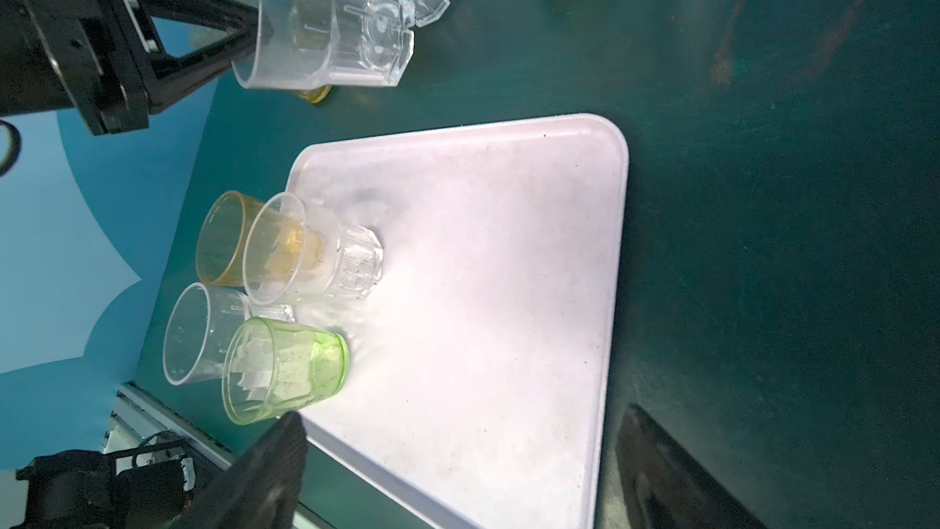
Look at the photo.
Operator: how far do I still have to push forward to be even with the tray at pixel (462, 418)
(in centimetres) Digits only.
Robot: 10.8
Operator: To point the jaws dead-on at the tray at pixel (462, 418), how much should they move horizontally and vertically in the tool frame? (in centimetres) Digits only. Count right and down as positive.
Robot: 0.9, 14.4
